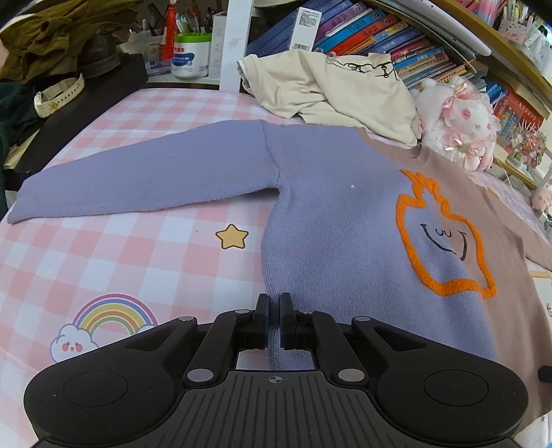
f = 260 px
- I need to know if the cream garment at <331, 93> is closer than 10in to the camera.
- No.
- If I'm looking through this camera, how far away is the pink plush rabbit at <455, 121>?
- Approximately 13.9in.
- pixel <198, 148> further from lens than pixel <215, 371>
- Yes.
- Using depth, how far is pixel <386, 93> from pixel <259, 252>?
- Approximately 15.9in.
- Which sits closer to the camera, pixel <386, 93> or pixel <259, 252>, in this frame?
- Pixel <259, 252>.
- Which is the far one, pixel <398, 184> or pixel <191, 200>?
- Pixel <398, 184>.
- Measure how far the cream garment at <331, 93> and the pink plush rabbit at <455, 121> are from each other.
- Approximately 9.4in.
